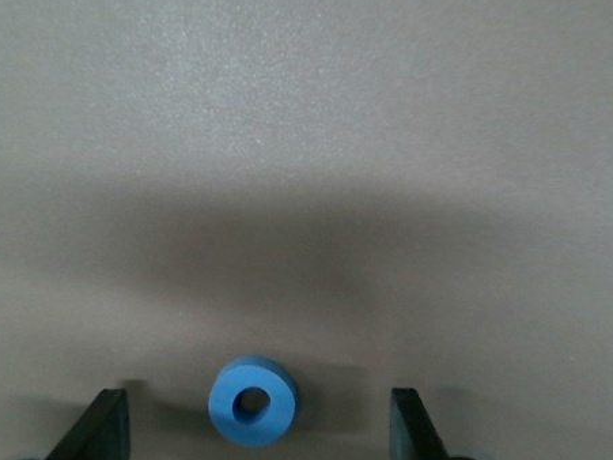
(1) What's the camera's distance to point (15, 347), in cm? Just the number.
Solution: 15.5
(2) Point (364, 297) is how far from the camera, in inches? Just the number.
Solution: 6.2
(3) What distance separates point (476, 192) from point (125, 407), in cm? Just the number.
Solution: 11.9
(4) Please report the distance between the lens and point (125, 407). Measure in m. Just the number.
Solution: 0.152
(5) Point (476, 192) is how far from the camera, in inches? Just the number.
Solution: 6.1
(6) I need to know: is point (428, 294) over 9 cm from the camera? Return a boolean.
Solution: true
